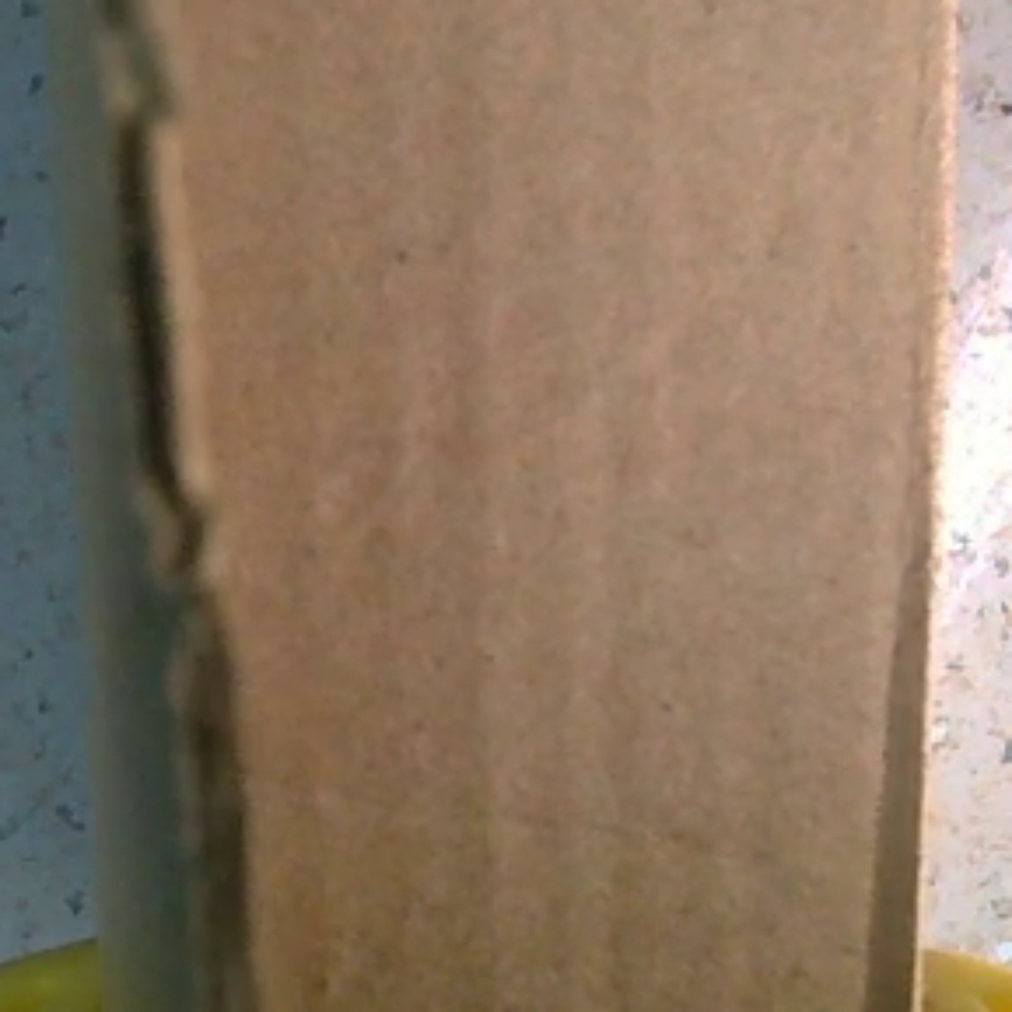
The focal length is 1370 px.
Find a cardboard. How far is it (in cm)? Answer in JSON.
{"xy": [502, 22], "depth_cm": 5.8}
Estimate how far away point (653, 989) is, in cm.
6.6
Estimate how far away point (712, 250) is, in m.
0.062
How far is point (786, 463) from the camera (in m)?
0.064
